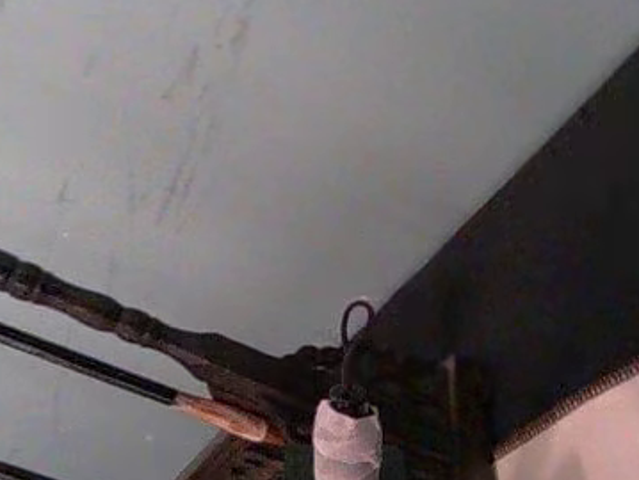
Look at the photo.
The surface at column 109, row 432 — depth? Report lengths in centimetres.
66.7 cm
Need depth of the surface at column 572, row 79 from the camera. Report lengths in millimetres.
353 mm
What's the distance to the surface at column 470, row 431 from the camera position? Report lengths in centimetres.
30.5 cm
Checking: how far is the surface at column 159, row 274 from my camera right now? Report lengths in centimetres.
49.0 cm
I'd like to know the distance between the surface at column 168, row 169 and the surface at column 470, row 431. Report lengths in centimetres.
23.1 cm
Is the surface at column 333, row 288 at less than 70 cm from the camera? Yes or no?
yes
